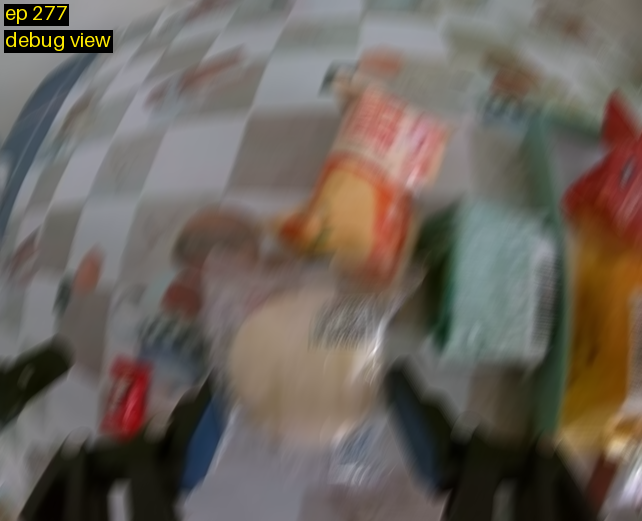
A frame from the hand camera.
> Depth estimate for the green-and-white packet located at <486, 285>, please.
9.2 centimeters
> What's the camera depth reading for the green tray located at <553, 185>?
10.6 centimeters
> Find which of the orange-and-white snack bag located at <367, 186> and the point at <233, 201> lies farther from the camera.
The point at <233, 201>
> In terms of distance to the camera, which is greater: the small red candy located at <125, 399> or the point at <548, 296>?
The small red candy located at <125, 399>
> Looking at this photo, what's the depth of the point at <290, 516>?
10.6 centimeters
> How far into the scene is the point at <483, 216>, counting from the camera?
9.7 centimeters
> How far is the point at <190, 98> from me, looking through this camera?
19.5 centimeters
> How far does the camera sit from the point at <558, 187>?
10.3 centimeters
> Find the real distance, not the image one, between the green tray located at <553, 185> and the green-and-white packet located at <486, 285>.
6.8 centimeters
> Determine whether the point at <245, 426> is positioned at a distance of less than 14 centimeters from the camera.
Yes
